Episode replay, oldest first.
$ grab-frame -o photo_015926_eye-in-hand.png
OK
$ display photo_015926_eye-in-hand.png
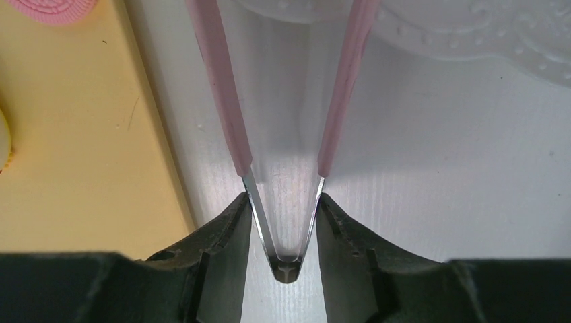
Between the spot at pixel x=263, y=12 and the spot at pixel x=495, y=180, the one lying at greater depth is the spot at pixel x=495, y=180.
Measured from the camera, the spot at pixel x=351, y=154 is 0.147 m away.
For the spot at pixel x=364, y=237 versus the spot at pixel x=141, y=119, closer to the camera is the spot at pixel x=364, y=237.
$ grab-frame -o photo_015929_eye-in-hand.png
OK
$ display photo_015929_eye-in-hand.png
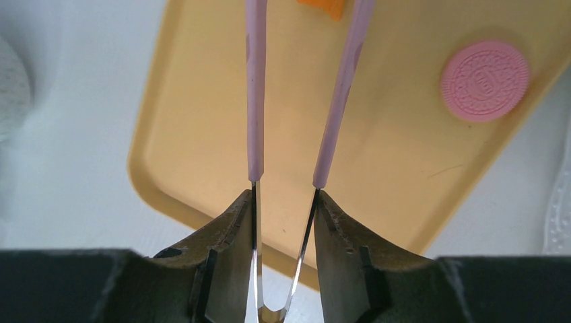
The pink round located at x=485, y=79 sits 0.163 m from the camera.
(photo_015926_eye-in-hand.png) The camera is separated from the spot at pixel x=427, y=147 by 0.142 m.
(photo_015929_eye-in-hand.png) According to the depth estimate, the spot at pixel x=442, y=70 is 0.170 m from the camera.
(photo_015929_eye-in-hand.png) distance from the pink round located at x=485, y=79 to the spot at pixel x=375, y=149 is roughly 0.073 m
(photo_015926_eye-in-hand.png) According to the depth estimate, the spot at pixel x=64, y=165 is 0.162 m from the camera.
